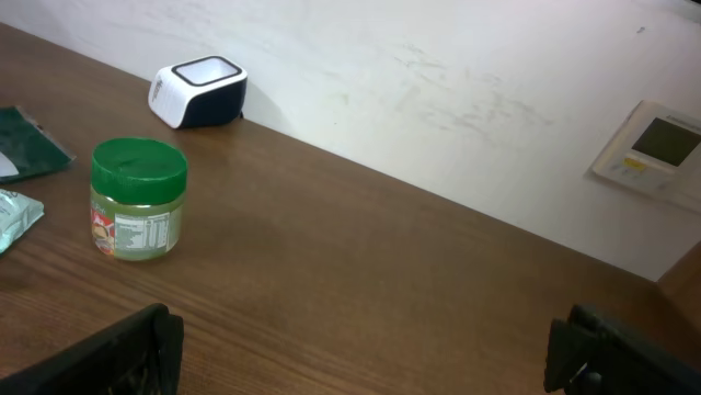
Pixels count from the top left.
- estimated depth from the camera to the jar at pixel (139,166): 0.27 m
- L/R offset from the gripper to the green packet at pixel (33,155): 0.32 m left
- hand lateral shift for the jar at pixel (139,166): 0.16 m left
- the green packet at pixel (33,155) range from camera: 0.35 m
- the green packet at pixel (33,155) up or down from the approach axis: down
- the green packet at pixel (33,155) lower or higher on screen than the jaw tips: higher
